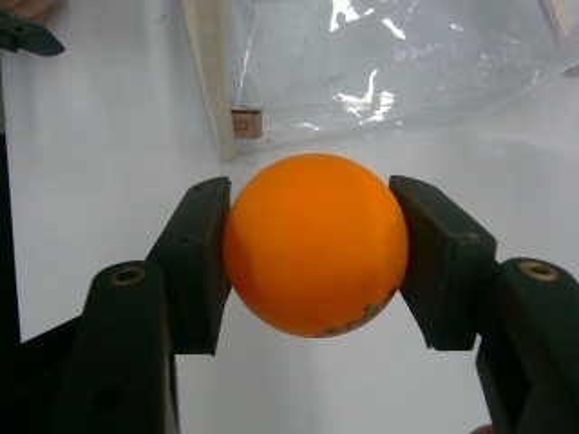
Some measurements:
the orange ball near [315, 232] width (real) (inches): 1.7
